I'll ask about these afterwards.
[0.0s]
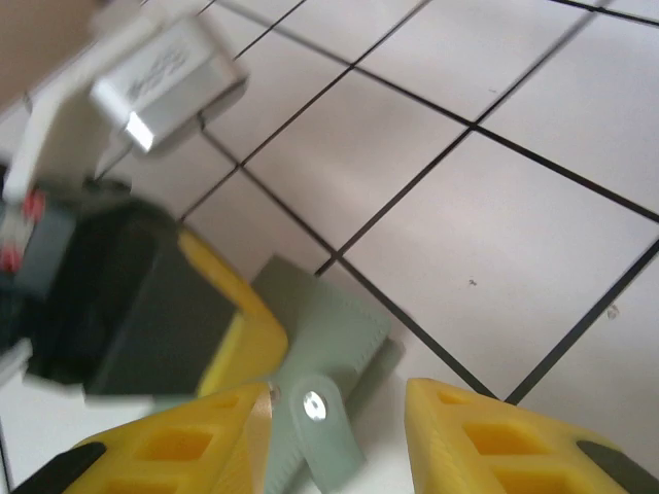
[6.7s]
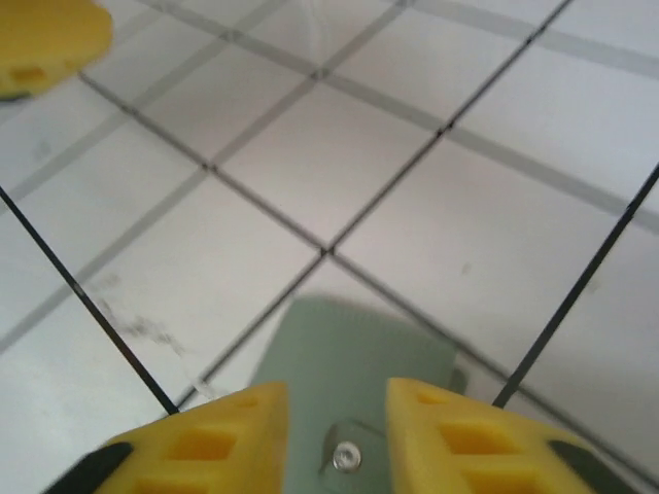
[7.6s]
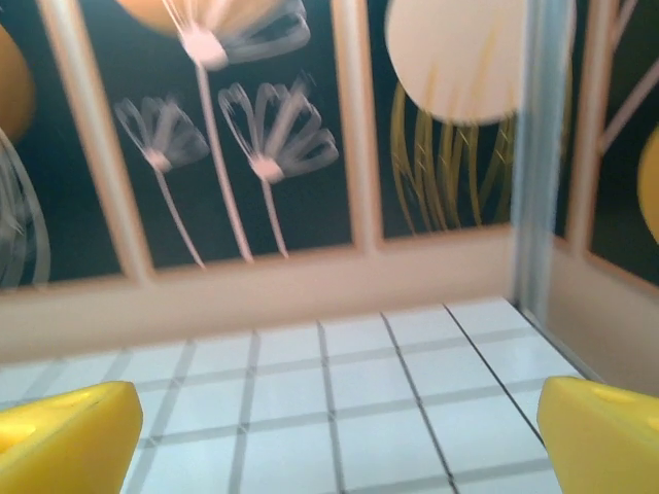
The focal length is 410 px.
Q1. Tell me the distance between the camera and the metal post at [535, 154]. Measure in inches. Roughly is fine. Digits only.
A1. 23

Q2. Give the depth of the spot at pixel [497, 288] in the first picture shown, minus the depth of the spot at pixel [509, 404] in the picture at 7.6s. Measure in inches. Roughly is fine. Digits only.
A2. -11

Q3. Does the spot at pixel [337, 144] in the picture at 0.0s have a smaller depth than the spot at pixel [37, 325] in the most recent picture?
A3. yes

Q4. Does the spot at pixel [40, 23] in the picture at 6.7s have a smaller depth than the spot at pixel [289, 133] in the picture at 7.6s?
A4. yes

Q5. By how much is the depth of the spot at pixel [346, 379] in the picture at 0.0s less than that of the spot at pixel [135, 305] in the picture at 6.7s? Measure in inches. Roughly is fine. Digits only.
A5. 2

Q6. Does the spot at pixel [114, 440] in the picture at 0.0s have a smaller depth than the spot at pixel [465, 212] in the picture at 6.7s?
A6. yes

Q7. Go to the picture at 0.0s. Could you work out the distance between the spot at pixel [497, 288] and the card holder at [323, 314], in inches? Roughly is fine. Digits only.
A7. 3

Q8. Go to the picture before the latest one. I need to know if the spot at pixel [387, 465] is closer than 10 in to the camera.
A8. yes

